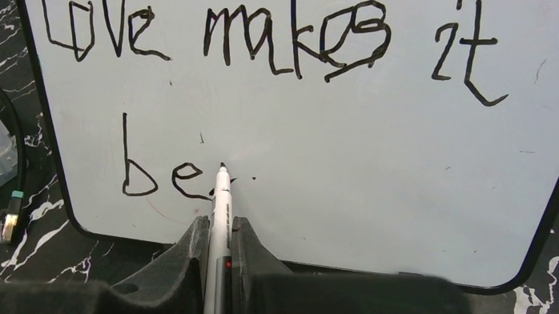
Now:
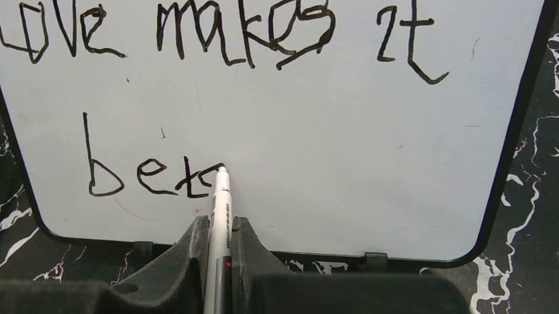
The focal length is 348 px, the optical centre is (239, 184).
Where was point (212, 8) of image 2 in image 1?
[263, 16]
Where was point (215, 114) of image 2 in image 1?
[257, 123]
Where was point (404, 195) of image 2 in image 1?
[446, 218]
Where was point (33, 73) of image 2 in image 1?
[77, 70]
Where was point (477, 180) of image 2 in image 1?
[527, 208]
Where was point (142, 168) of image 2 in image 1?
[178, 171]
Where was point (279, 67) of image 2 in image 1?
[328, 80]
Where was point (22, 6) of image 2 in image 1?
[72, 4]
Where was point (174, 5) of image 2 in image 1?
[224, 10]
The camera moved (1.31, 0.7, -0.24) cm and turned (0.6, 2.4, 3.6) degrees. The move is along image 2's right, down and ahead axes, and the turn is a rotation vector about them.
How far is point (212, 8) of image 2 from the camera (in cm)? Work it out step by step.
In image 1: (263, 16)
Lens distortion: small
Corrected for the turn = (263, 16) rotated by (-0.6, -2.4, -3.6) degrees = (238, 20)
Disparity in x = 238 - 212 = 26 px
Pixels from centre = 238 - 239 = -1 px
Depth = (focal length * move right - pixels from centre * move ahead) / disparity = (348 * 1.31 - (-1) * (-0.24)) / 26 = (455.88 - 0.24) / 26 = 455.64 / 26 = 17.5 cm
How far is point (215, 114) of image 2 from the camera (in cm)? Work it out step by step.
In image 1: (257, 123)
Lens distortion: small
Corrected for the turn = (257, 123) rotated by (-0.6, -2.4, -3.6) degrees = (239, 126)
Disparity in x = 239 - 215 = 24 px
Pixels from centre = 239 - 239 = 0 px
Depth = (focal length * move right - pixels from centre * move ahead) / disparity = (348 * 1.31 - 0 * (-0.24)) / 24 = (455.88 - 0) / 24 = 455.88 / 24 = 19.0 cm
